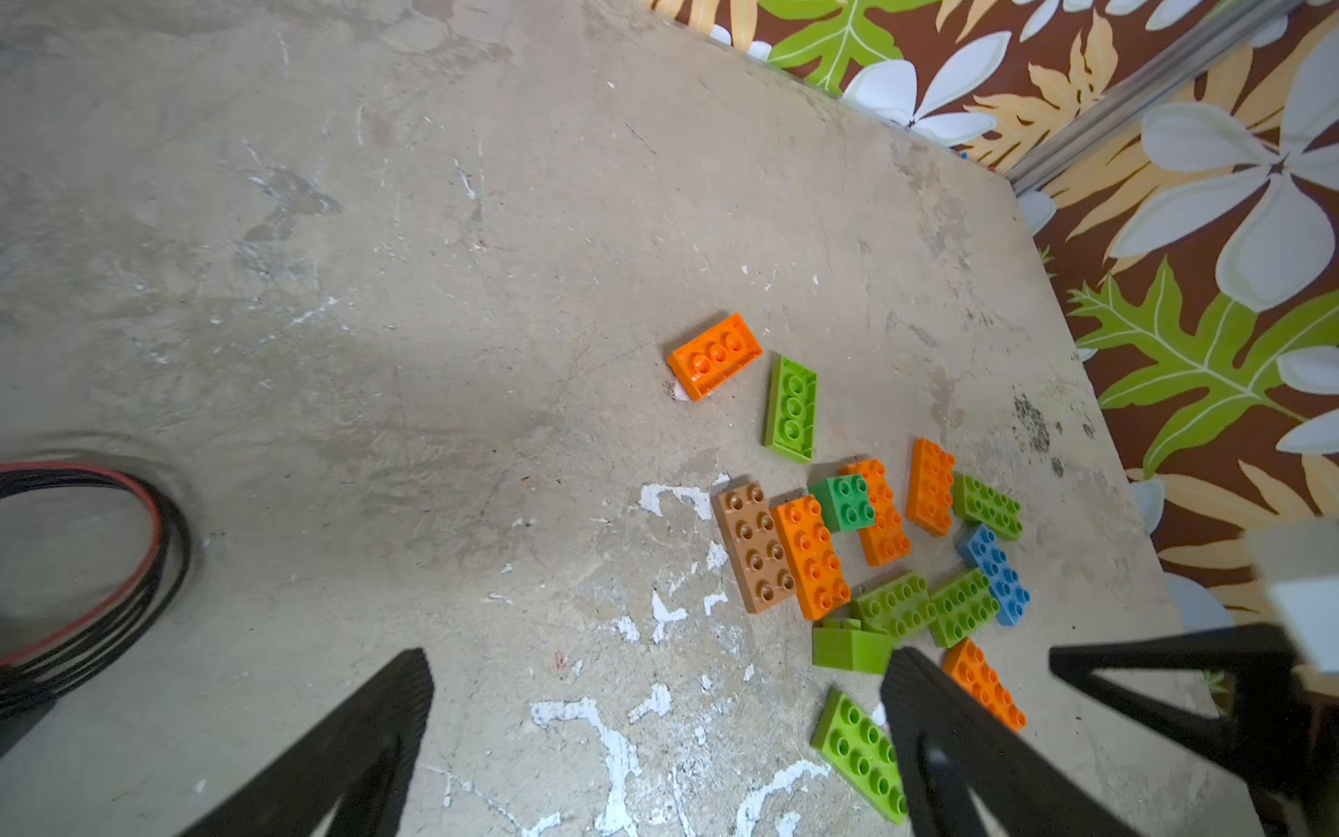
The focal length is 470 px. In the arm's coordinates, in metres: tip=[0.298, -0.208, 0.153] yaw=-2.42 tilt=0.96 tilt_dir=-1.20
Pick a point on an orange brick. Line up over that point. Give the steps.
Orange brick: at (816, 565)
Going straight down, the gripper lands at: (528, 650)
Error right in the image ≈ 0.160 m
Error up in the image ≈ 0.040 m
Image right, in the arm's axes = (cos(yaw), sin(yaw)) = (cos(-2.42), sin(-2.42)) = (-0.751, -0.661)
Image up, in the arm's axes = (-sin(yaw), cos(yaw)) = (0.661, -0.751)
Move = error right × image right + error up × image up = 0.160 × (-0.751, -0.661) + 0.040 × (0.661, -0.751) = (-0.094, -0.136) m
Goal = tip + move = (0.298, -0.208) + (-0.094, -0.136) = (0.204, -0.344) m
Length of the move = √((-0.094)² + (-0.136)²) = 0.165 m
Already lined up (within 0.02 m)? 0.165 ≥ 0.02, so no
